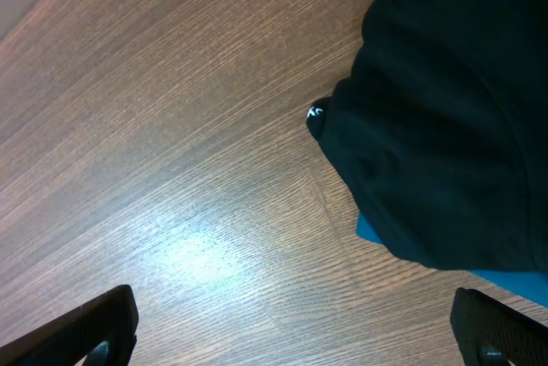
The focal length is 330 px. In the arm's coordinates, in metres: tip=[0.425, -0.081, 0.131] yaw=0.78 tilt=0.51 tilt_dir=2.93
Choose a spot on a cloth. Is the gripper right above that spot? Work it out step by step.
Cloth: at (533, 285)
Going straight down, the gripper lands at: (360, 232)
Gap right in the picture ≈ 0.102 m
Gap up in the picture ≈ -0.026 m
Picture right, in the arm's axes = (cos(yaw), sin(yaw)) = (cos(0.78), sin(0.78)) = (0.711, 0.703)
Picture up, in the arm's axes = (-sin(yaw), cos(yaw)) = (-0.703, 0.711)
Move = gap right × picture right + gap up × picture up = 0.102 × (0.711, 0.703) + (-0.026) × (-0.703, 0.711) = (0.091, 0.053) m
Target = tip + move = (0.425, -0.081) + (0.091, 0.053) = (0.516, -0.028) m
Distance to move = √(0.091² + 0.053²) = 0.105 m
Lined up (within 0.02 m)? 0.105 ≥ 0.02, so no
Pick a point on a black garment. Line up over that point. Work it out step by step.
Black garment: at (470, 133)
Going straight down, the gripper lands at: (360, 232)
Gap right in the picture ≈ 0.063 m
Gap up in the picture ≈ 0.063 m
Picture right, in the arm's axes = (cos(yaw), sin(yaw)) = (cos(0.78), sin(0.78)) = (0.711, 0.703)
Picture up, in the arm's axes = (-sin(yaw), cos(yaw)) = (-0.703, 0.711)
Move = gap right × picture right + gap up × picture up = 0.063 × (0.711, 0.703) + 0.063 × (-0.703, 0.711) = (0.001, 0.089) m
Target = tip + move = (0.425, -0.081) + (0.001, 0.089) = (0.426, 0.008) m
Distance to move = √(0.001² + 0.089²) = 0.089 m
Lined up before the move (within 0.02 m)? 0.089 ≥ 0.02, so no
